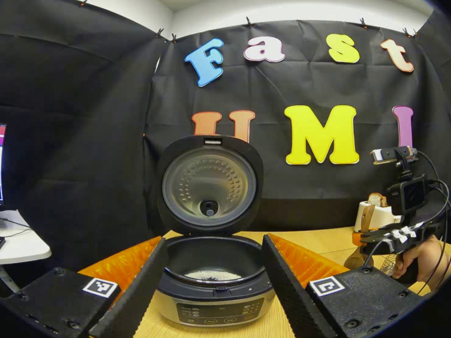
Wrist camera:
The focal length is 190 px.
[request] If the rice cooker and the lid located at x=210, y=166 were towed in a line straight toward the camera, would the lid be in front?
[reply] no
[request] Would a line sliding down from the top of the photo reach the lid before the rice cooker?
[reply] yes
